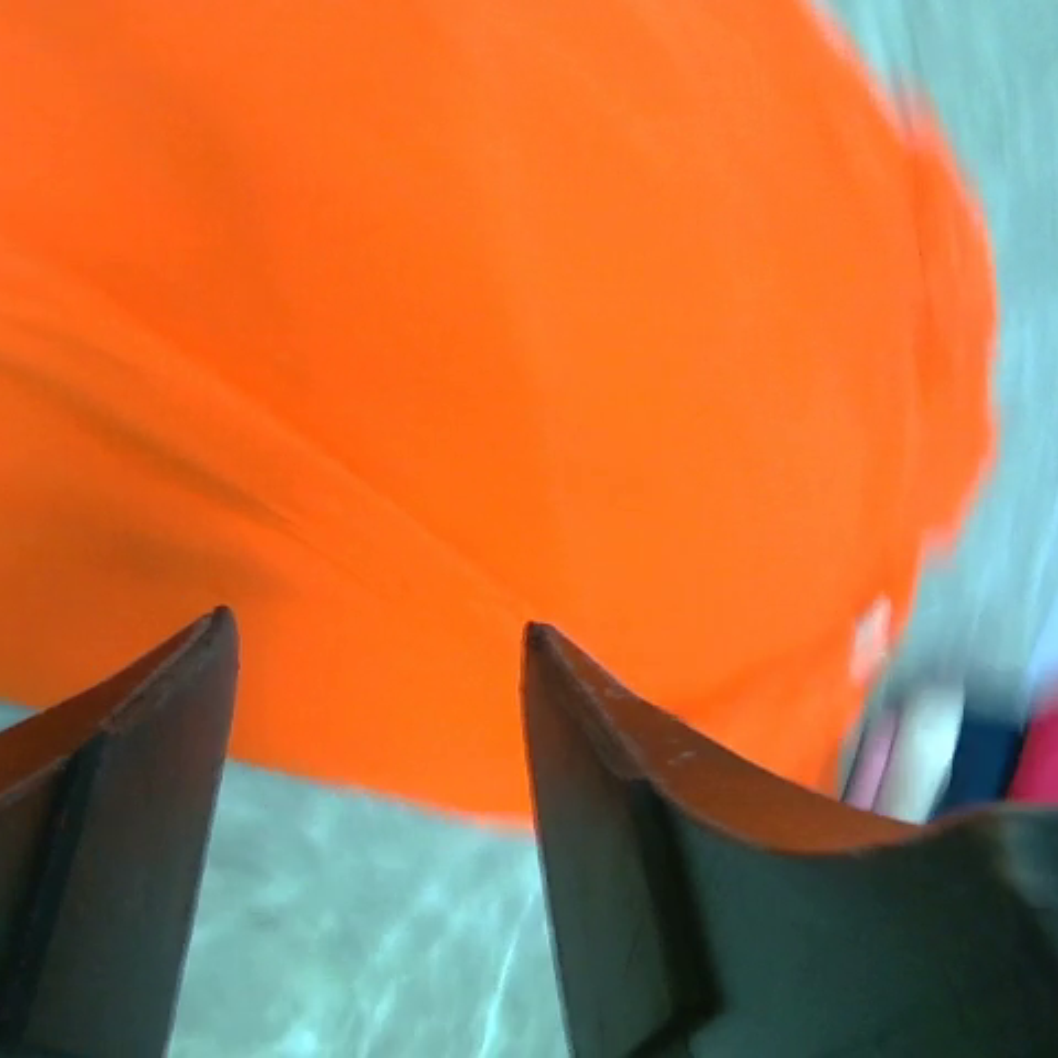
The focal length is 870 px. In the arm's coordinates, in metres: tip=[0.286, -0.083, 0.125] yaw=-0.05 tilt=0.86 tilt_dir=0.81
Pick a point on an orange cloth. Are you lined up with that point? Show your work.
Orange cloth: at (402, 329)
Spot straight below the gripper: (146, 510)
Gap right in the picture ≈ 0.082 m
Gap up in the picture ≈ 0.047 m
Picture right, in the arm's axes = (cos(yaw), sin(yaw)) = (cos(-0.05), sin(-0.05)) = (0.999, -0.050)
Picture up, in the arm's axes = (-sin(yaw), cos(yaw)) = (0.050, 0.999)
Move = gap right × picture right + gap up × picture up = 0.082 × (0.999, -0.050) + 0.047 × (0.050, 0.999) = (0.084, 0.043) m
New position = tip + move = (0.286, -0.083) + (0.084, 0.043) = (0.370, -0.040) m
Length of the move = √(0.084² + 0.043²) = 0.094 m
Lined up (within 0.02 m)? 0.094 ≥ 0.02, so no
